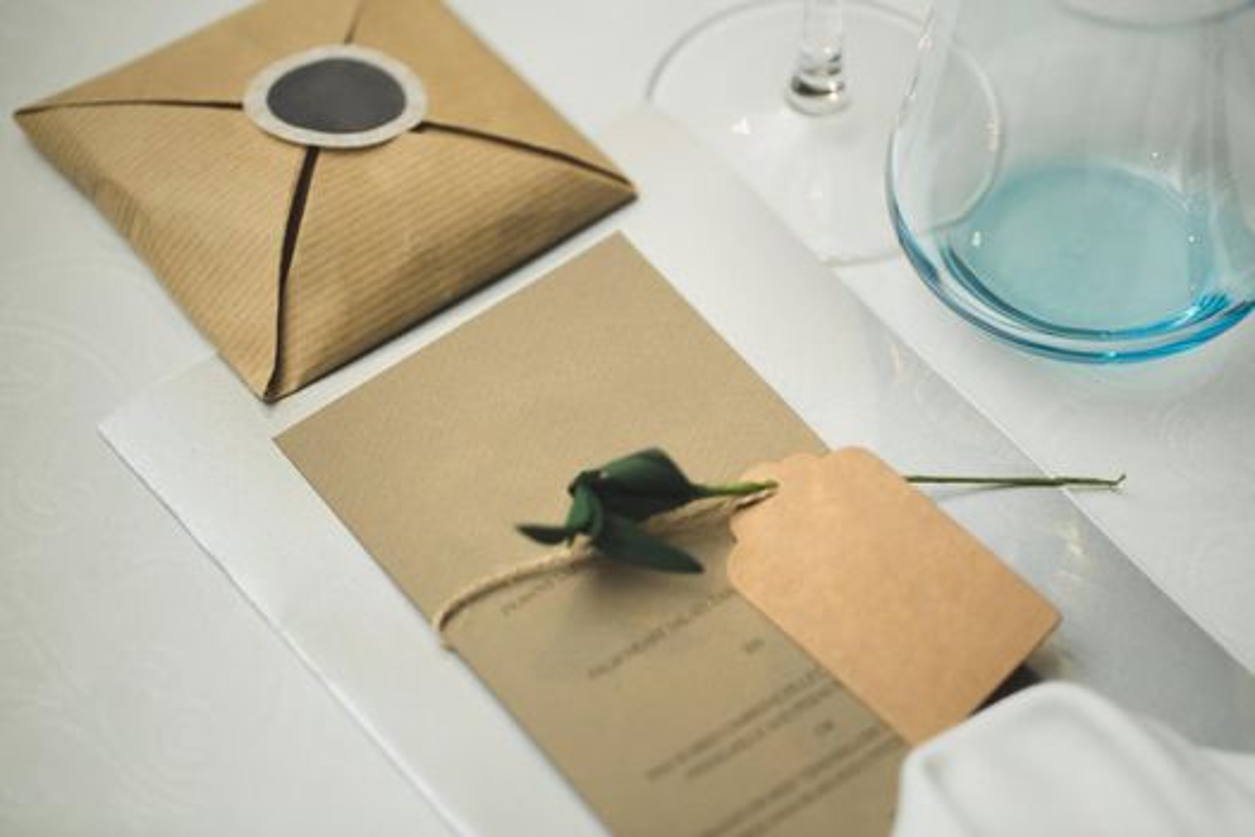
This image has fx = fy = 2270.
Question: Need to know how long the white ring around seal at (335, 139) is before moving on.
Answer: 5.0 centimetres

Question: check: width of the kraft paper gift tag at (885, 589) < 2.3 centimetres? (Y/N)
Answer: N

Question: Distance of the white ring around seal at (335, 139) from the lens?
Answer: 61.8 centimetres

